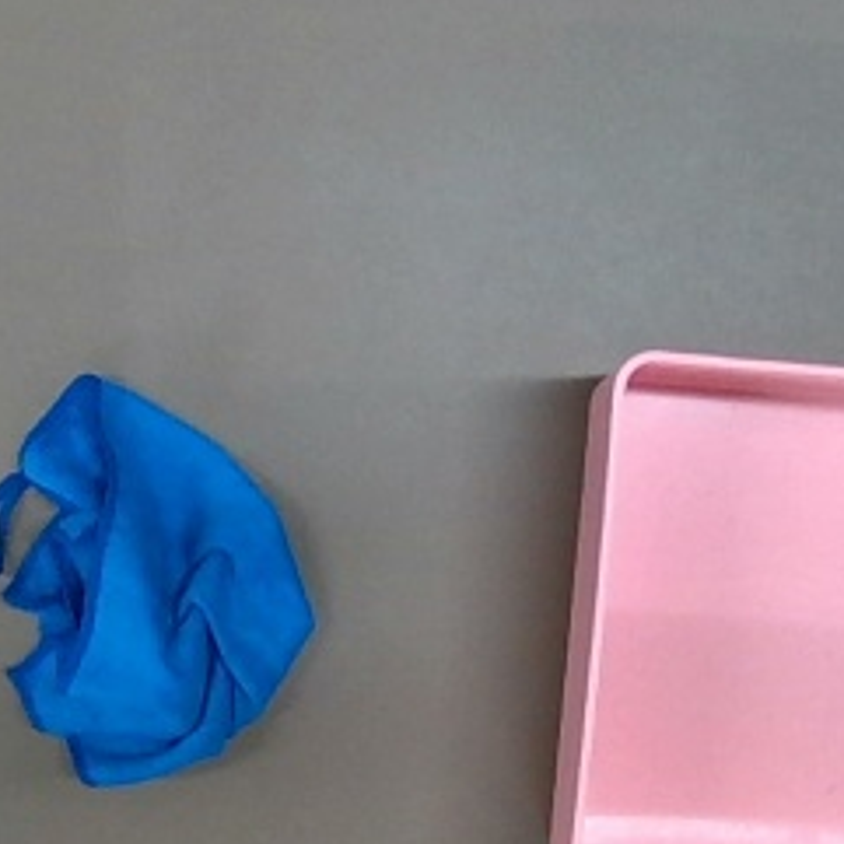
What's the cloth near column 162, row 590's width?
A. 152 mm
B. 257 mm
Answer:
A
